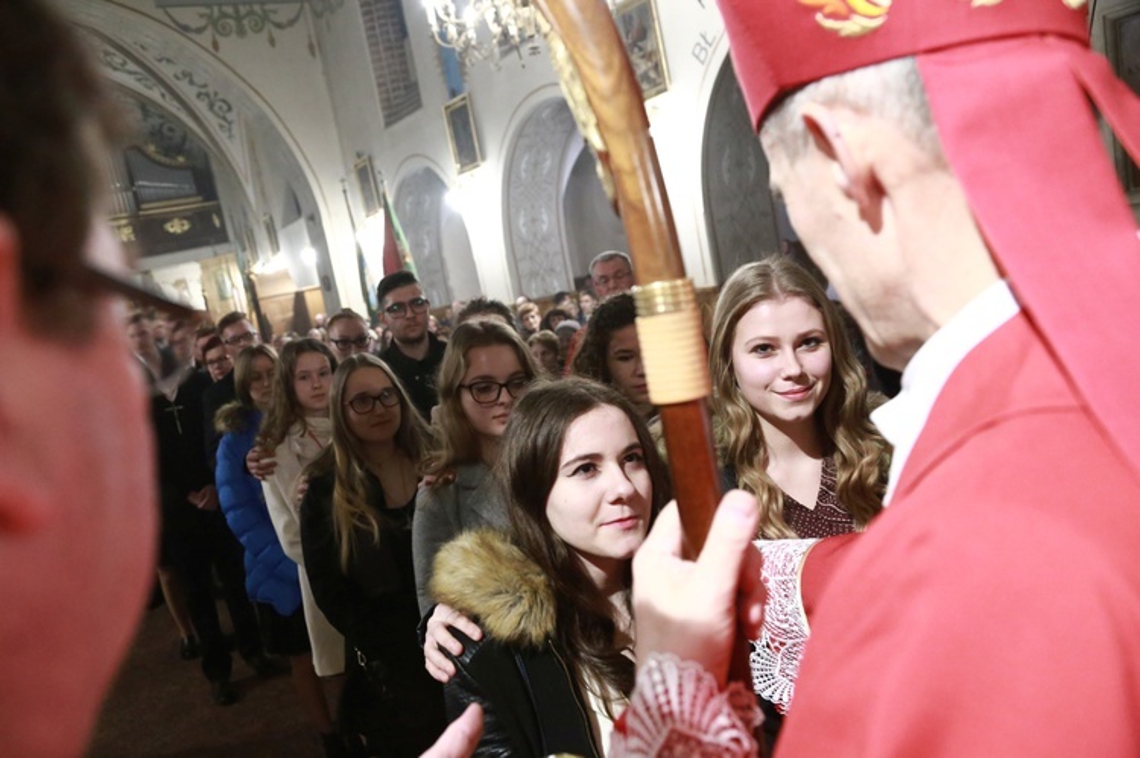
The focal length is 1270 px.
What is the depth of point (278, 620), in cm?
308.1
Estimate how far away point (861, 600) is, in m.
1.188
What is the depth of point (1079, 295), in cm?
118.1
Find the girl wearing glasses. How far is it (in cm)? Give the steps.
Pixel: (467, 451)
Opposite edges: (427, 667), (491, 324)
Size in pixels = sqrt((491 - 427)^2 + (667 - 324)^2) = 349 px
True size: about 67.6 cm
Depth = focal length * true size / size in pixels = 1270 * 67.6 / 349 = 246.0 cm
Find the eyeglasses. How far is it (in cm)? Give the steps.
Pixel: (496, 389)
Opposite edges: (459, 388), (529, 385)
Size in pixels = sqrt((529 - 459)^2 + (388 - 385)^2) = 70 px
True size: about 13.5 cm
Depth = focal length * true size / size in pixels = 1270 * 13.5 / 70 = 244.9 cm
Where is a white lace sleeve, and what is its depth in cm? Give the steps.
Pixel: (780, 622)
Opposite edges: (775, 708), (786, 540)
Size in pixels = sqrt((786 - 775)^2 + (708 - 540)^2) = 168 px
True size: about 21.4 cm
Depth = focal length * true size / size in pixels = 1270 * 21.4 / 168 = 161.8 cm
